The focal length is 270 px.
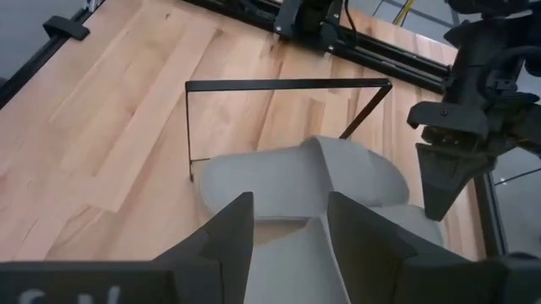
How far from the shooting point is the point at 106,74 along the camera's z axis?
16.24 inches

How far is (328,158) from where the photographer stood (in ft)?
0.973

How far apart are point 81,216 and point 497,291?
0.379 meters

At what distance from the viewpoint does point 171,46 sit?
0.467 metres

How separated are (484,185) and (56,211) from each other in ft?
2.089

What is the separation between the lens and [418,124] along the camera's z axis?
24.4 cm

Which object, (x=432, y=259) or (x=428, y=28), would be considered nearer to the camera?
(x=432, y=259)

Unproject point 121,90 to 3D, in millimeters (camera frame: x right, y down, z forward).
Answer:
(-218, -94, 405)

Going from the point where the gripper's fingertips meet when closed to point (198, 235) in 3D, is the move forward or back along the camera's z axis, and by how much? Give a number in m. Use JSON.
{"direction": "back", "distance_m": 0.040}

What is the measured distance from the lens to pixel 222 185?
29.1 cm

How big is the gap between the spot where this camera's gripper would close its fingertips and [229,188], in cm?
19.1

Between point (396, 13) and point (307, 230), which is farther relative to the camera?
point (396, 13)

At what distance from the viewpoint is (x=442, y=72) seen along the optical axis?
0.587m

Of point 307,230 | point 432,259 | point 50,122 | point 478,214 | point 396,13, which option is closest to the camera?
point 432,259

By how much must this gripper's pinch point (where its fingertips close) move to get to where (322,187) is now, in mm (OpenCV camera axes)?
(49, 19, 189)

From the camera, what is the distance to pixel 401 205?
0.317m

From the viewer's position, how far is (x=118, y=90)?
404mm

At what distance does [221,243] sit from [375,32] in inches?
26.71

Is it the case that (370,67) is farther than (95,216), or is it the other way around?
(370,67)

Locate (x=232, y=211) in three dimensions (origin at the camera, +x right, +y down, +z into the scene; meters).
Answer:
(-0.011, 0.018, 0.085)

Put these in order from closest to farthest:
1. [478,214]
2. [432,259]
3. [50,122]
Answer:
[432,259]
[50,122]
[478,214]

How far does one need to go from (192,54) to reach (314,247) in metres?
0.373

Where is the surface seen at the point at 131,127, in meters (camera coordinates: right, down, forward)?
(-0.192, -0.036, 0.382)

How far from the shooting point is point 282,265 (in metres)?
0.269

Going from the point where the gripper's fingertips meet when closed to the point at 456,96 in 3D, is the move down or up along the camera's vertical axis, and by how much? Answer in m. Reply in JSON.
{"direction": "up", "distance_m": 0.074}

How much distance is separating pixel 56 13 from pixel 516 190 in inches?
88.90

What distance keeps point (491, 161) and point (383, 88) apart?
12.9 cm
